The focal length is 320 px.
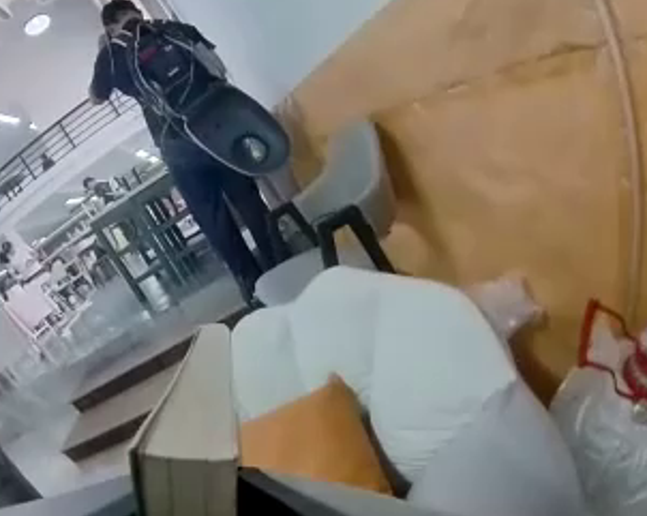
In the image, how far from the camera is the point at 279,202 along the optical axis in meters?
2.092

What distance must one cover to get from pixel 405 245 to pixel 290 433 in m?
0.887

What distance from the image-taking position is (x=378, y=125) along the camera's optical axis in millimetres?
1018

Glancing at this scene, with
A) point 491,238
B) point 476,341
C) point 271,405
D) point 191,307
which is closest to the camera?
point 476,341

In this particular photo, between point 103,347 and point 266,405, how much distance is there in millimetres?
1912

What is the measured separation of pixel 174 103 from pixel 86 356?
1917 mm

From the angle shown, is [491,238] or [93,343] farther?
[93,343]

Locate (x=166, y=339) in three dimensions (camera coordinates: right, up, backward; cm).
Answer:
(-91.3, -46.9, -169.9)

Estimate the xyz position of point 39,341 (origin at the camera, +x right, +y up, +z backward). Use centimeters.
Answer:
(-273.0, -73.7, -226.5)

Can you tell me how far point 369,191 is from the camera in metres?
0.849

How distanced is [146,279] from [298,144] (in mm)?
1653

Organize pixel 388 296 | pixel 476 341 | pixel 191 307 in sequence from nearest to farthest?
pixel 476 341 < pixel 388 296 < pixel 191 307

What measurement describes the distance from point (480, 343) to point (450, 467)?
174mm

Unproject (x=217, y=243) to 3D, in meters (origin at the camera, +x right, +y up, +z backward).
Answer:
(-0.552, 0.092, -1.667)

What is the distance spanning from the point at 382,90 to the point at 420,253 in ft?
1.802

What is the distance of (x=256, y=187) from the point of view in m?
1.655

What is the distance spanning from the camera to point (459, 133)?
759 mm

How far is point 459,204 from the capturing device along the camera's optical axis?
0.891 metres

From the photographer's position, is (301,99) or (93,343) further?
(93,343)

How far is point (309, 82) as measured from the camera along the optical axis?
1218mm

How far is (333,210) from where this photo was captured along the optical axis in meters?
1.246

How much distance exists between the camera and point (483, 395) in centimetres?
41.0

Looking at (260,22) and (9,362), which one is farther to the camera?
(9,362)
